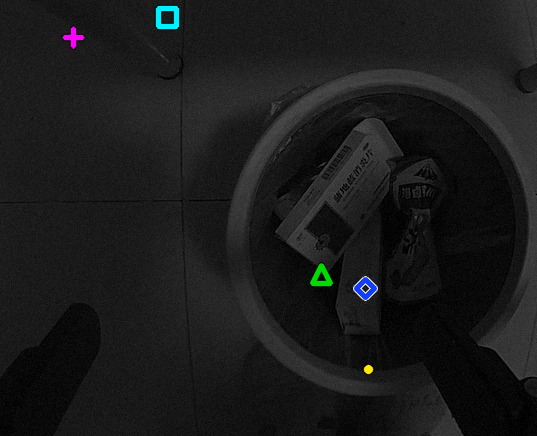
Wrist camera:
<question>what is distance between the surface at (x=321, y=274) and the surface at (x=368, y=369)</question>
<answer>11.0 cm.</answer>
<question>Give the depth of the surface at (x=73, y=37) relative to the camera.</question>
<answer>49.6 cm.</answer>
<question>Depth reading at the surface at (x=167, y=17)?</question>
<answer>49.5 cm.</answer>
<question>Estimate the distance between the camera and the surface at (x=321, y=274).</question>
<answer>37.0 cm.</answer>
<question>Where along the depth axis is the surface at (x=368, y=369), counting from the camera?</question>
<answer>28.9 cm.</answer>
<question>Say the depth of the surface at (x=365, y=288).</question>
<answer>32.4 cm.</answer>
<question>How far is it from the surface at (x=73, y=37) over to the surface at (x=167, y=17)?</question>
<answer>15.7 cm.</answer>
